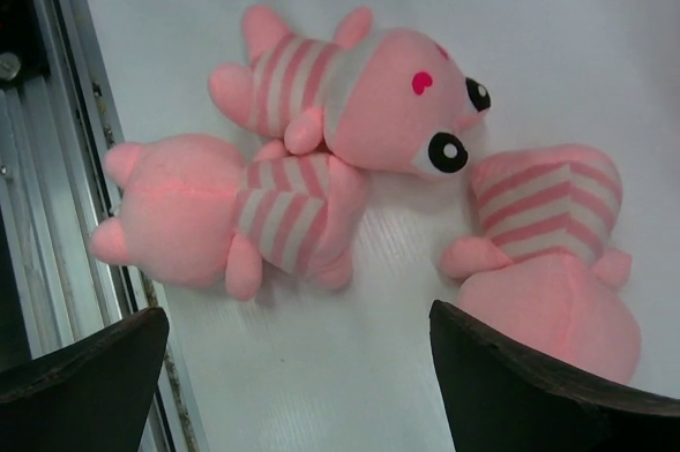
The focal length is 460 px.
State whether the face-up pig near column 368, row 85 appears left or right of the gripper.
Answer:
right
What is the depth gap between the gripper fingertips and the face-up pig near column 368, row 85, along the approach direction only? Measure in millimeters. Leave out the unit.
Answer:
193
